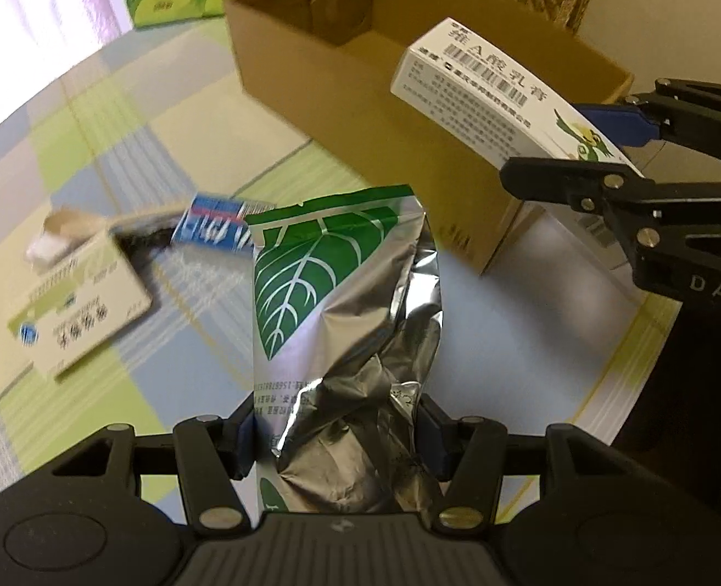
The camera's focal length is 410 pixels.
Does the photo show a small blue packet?
Yes
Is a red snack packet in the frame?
No
is the spot at (282, 200) closer than 30 in to the camera
Yes
